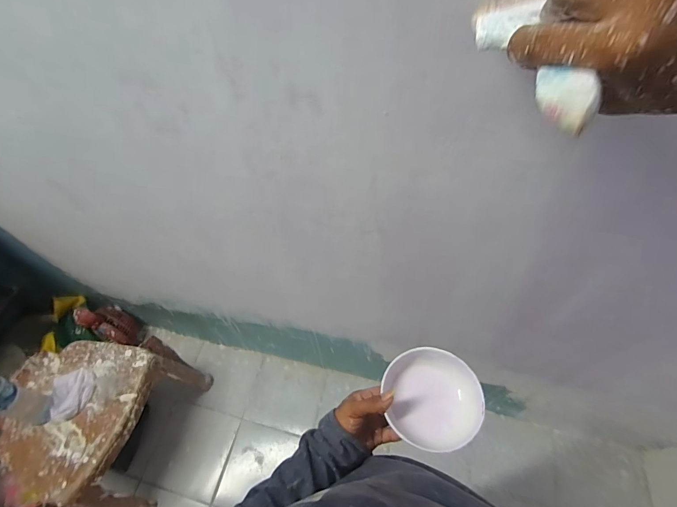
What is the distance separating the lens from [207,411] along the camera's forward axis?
1.442 m

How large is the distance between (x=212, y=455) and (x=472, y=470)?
1008 mm

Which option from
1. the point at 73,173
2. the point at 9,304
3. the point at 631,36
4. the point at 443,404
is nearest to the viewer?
the point at 631,36

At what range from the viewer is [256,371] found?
1551 millimetres

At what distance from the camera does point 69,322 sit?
1490 millimetres

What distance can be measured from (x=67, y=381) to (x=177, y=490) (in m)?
0.604

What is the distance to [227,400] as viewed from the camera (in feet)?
4.956

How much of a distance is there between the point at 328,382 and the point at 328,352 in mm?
278

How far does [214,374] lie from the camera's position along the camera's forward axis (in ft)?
5.147

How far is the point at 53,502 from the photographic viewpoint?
0.947 metres

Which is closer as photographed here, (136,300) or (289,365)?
(136,300)

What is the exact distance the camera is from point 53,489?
96.8 centimetres

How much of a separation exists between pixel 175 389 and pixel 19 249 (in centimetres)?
76.8

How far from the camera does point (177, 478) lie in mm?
1353

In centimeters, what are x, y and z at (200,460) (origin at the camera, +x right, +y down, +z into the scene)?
(-55.5, 83.2, 139.5)

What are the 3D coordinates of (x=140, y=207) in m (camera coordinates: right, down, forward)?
(-0.628, -0.144, 1.094)

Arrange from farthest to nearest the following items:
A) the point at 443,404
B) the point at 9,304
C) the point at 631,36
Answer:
the point at 9,304
the point at 443,404
the point at 631,36

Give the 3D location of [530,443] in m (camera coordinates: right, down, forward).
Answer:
(0.733, 0.729, 1.381)

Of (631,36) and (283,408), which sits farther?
(283,408)

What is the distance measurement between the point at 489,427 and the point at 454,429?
3.496 feet

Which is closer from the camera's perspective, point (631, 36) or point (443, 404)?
point (631, 36)

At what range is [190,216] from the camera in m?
1.088

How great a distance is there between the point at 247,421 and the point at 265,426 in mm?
81
